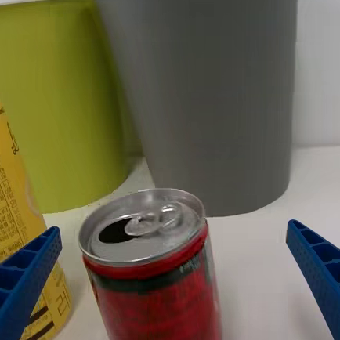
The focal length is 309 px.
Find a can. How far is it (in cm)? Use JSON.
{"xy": [153, 287], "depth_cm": 10.7}
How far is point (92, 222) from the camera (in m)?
0.132
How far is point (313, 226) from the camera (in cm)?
26.3
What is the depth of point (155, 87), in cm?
26.4
